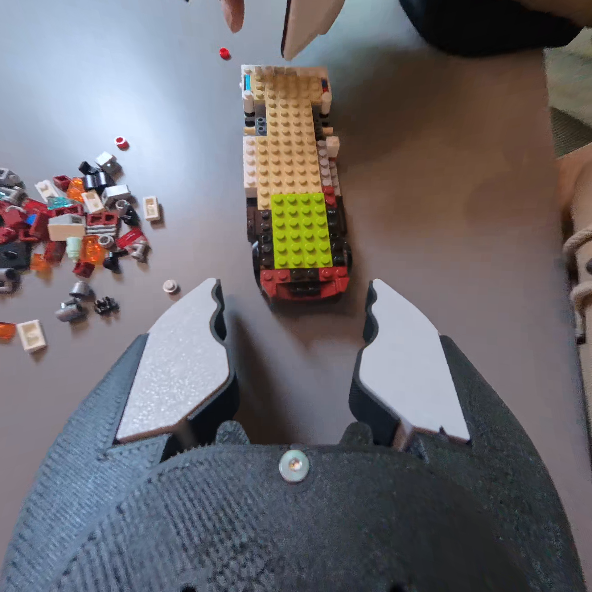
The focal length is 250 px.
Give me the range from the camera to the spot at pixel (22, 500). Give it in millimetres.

The depth is 116 millimetres.

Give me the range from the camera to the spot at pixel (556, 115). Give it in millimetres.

The depth is 326 millimetres.

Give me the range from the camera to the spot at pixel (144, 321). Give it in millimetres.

The depth is 145 millimetres.

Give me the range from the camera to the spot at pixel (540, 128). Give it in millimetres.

The depth is 213 millimetres.

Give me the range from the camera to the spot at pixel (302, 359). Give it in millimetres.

The depth is 146 millimetres.

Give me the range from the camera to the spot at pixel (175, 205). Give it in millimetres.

The depth is 168 millimetres.

